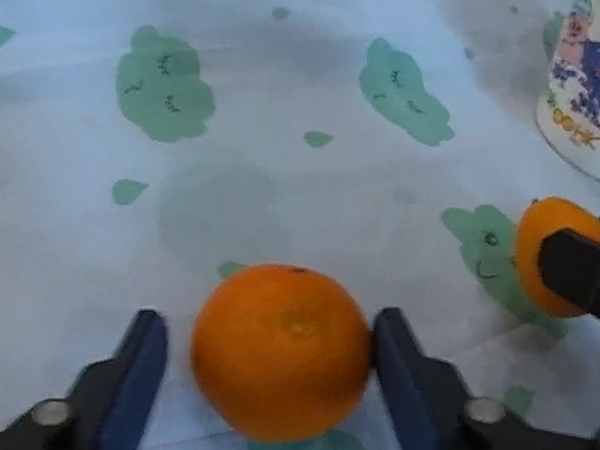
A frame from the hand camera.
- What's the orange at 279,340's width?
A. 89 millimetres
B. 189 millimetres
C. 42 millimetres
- C
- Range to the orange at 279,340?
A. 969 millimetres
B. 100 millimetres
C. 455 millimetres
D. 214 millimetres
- B
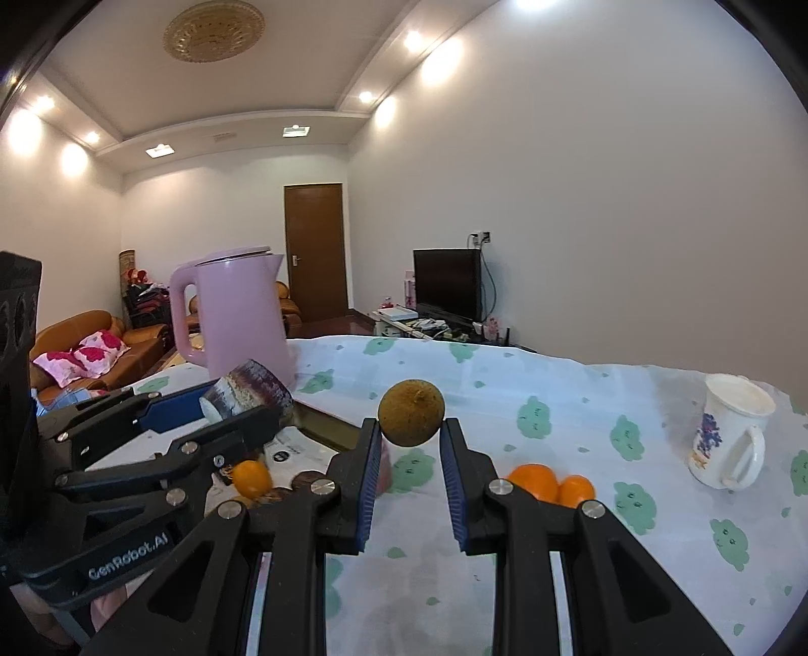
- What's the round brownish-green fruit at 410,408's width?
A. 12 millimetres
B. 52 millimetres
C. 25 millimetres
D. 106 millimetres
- C
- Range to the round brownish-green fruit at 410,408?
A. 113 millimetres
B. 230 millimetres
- A
